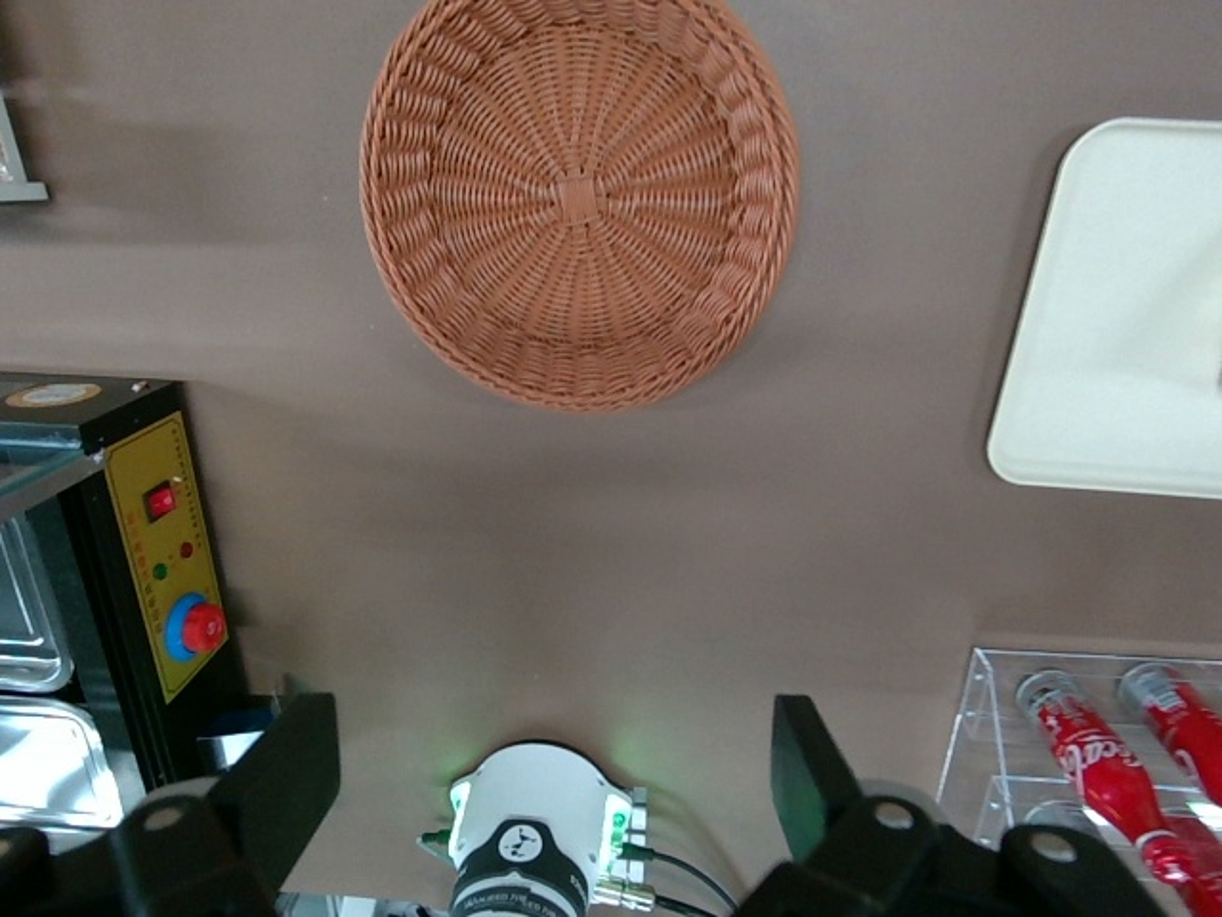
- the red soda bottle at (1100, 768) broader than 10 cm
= Nope.
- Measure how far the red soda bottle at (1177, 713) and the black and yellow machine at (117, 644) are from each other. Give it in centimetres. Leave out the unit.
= 85.6
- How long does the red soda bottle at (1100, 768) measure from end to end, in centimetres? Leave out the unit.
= 18.8
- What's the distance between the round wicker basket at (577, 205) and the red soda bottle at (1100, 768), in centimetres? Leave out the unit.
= 57.8
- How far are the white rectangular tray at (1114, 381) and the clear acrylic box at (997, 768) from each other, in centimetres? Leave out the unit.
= 38.9
